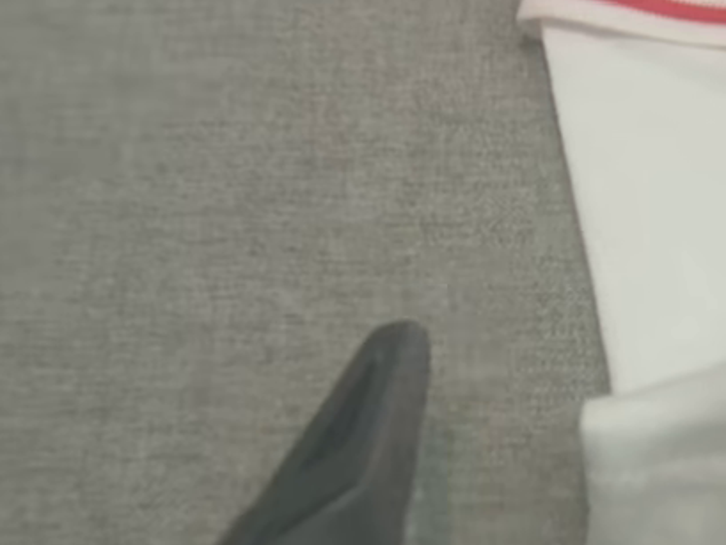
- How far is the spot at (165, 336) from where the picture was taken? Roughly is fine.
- ~14 cm
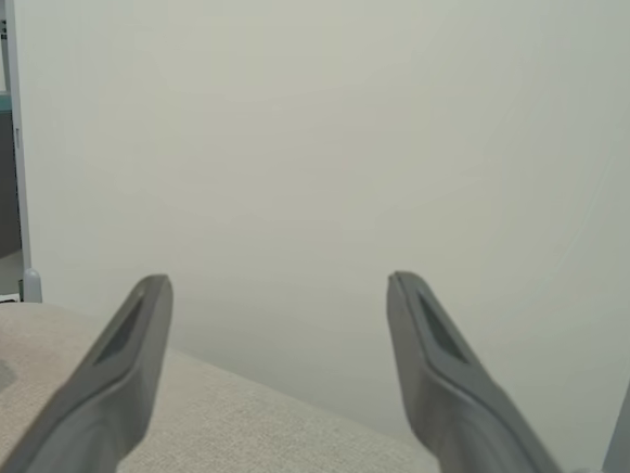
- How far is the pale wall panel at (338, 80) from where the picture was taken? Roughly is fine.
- ~63 cm
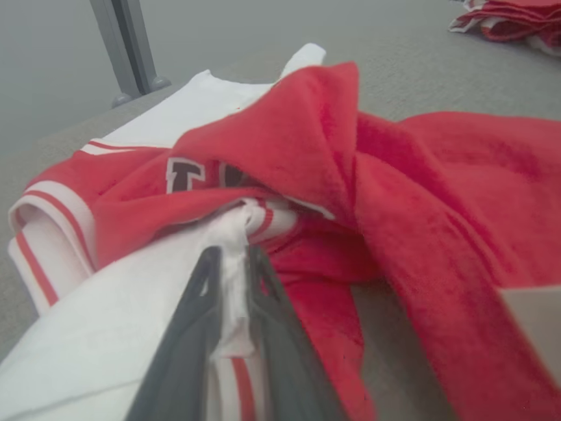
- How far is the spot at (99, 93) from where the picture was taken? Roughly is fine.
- ~47 cm
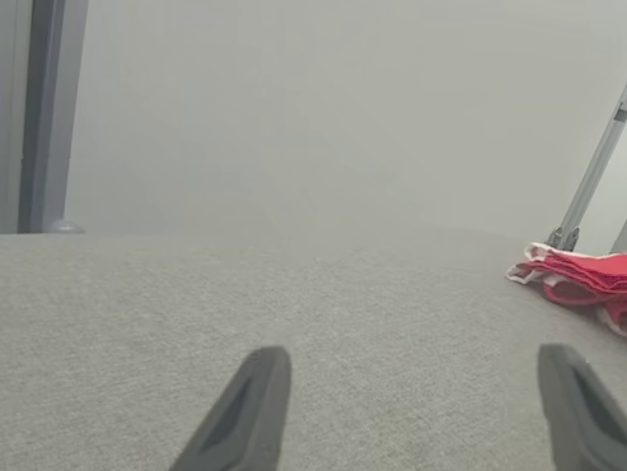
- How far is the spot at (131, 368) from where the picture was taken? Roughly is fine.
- ~23 cm
